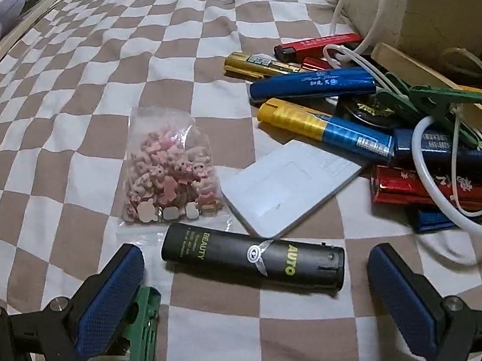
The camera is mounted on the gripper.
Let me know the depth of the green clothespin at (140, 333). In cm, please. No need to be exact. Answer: About 9cm.
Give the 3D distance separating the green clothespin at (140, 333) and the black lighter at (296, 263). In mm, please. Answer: About 71mm.
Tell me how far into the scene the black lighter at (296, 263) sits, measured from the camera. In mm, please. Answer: About 103mm.
